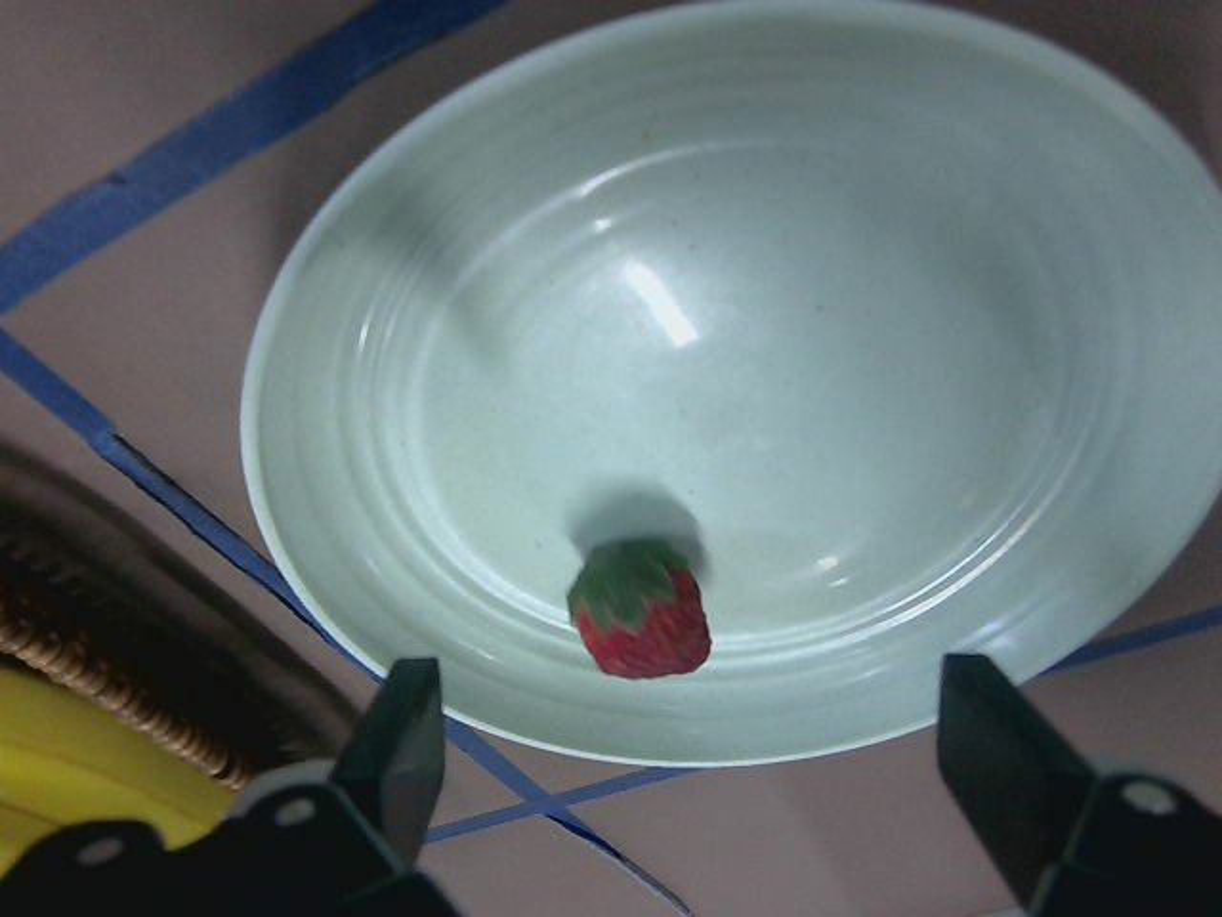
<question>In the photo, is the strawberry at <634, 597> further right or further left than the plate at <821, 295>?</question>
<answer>left</answer>
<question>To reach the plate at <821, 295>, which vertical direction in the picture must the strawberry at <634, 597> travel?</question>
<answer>up</answer>
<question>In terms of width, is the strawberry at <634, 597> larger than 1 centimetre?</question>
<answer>yep</answer>
